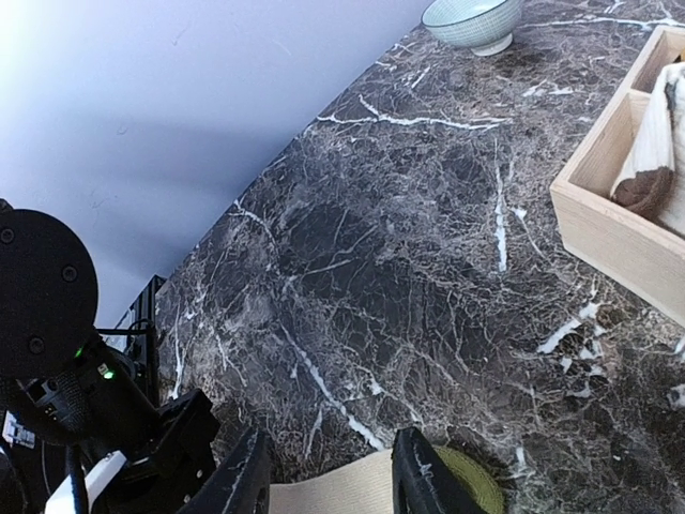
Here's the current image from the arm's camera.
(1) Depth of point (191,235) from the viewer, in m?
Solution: 0.547 metres.
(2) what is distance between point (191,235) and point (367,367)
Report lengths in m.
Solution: 0.421 metres.
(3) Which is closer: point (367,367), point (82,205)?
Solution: Point (367,367).
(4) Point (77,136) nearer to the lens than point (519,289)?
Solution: No.
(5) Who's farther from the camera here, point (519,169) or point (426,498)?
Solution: Point (519,169).
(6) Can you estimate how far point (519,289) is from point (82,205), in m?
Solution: 0.562 metres.
